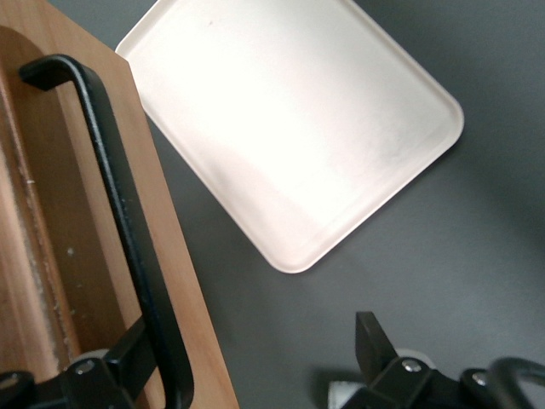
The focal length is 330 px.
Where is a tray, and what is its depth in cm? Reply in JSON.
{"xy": [303, 117], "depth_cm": 38.9}
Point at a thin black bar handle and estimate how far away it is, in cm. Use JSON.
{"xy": [49, 72], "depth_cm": 14.5}
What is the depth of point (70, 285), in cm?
13.7
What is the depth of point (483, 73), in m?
0.349
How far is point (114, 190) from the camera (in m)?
0.129
